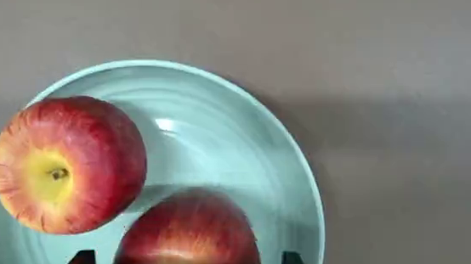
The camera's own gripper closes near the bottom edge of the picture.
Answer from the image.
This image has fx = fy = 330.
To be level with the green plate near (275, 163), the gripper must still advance 1.3in.
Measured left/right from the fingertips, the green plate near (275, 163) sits 1.8in right.
